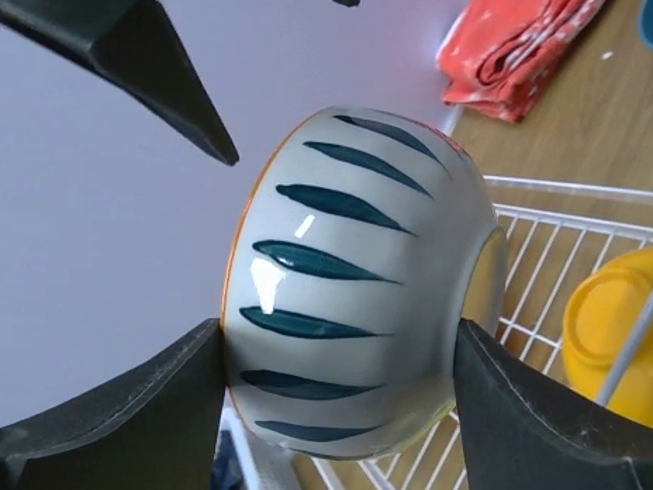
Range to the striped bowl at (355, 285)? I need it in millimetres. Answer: 129 millimetres
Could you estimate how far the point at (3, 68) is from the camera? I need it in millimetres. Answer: 594 millimetres
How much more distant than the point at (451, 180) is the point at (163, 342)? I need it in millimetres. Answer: 553 millimetres
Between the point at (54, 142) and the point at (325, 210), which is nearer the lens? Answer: the point at (325, 210)
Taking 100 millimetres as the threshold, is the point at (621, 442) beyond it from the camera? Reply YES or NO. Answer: NO
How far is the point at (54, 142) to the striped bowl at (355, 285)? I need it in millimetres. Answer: 591 millimetres
